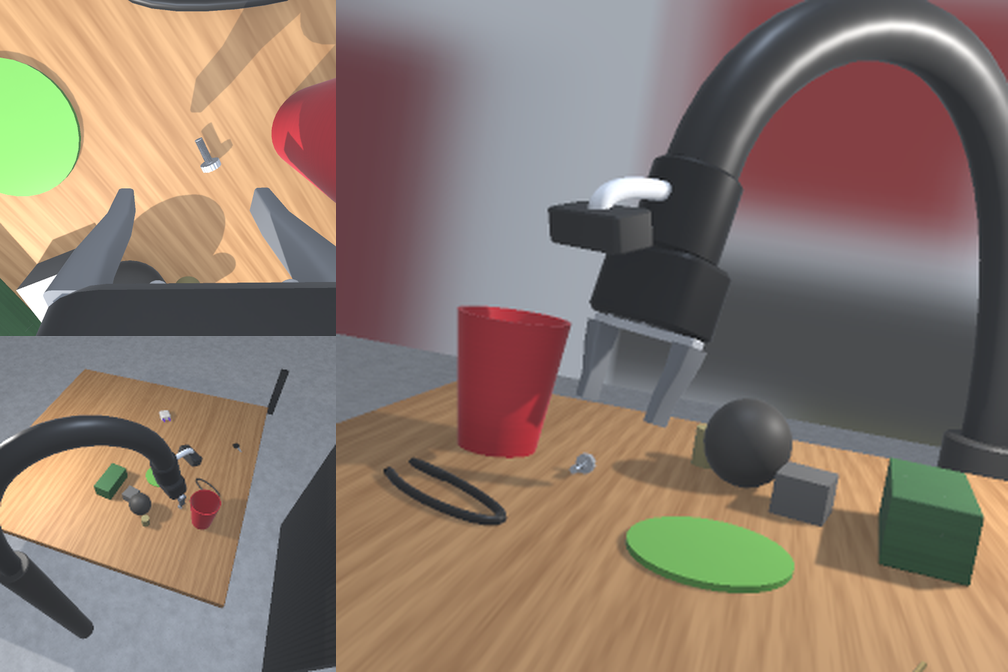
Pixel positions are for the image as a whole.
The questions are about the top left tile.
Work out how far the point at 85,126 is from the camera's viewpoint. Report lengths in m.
0.158
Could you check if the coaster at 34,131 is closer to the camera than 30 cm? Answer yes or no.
yes
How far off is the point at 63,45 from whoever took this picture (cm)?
14.3
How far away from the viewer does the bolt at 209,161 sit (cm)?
15.6
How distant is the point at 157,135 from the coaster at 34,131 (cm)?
8.7
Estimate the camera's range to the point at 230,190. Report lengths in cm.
17.3
